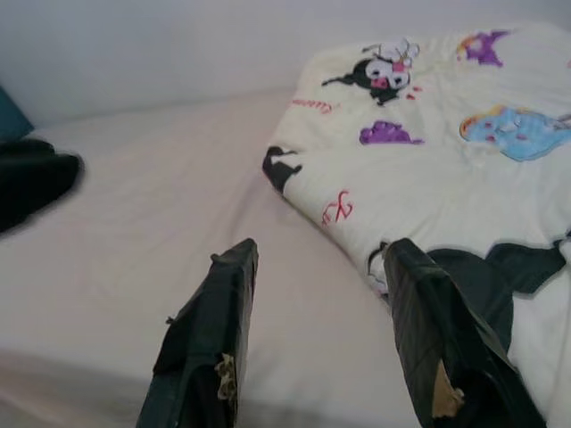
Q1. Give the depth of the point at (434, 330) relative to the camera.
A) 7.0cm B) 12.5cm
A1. A

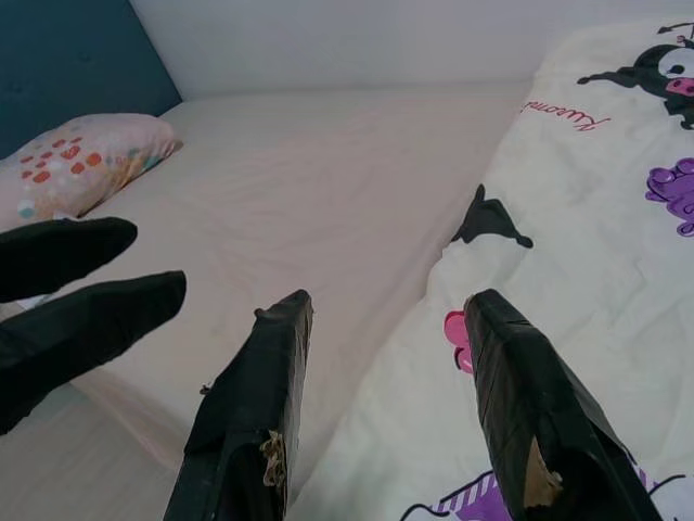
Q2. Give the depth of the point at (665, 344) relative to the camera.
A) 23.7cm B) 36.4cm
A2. B

